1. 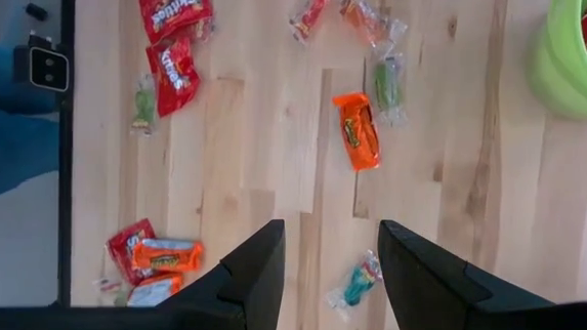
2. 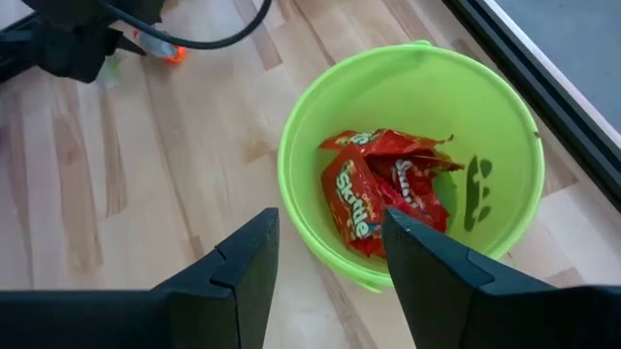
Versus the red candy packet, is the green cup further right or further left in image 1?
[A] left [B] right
B
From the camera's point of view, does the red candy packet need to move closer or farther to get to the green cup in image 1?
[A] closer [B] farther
A
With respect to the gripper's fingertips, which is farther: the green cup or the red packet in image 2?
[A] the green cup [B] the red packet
A
